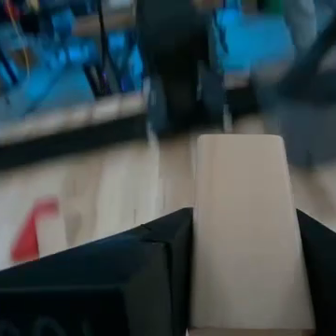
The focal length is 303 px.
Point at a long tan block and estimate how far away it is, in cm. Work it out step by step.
Position in the image: (243, 224)
Endpoints: (193, 234), (299, 234)
Size in pixels = 299 - 193 = 106 px
Physical size ~ 2.9 cm
Distance = focal length * physical size / size in pixels = 303 * 2.9 / 106 = 8.3 cm
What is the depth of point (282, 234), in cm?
8.3
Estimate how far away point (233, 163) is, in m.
0.097
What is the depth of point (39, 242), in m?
0.297
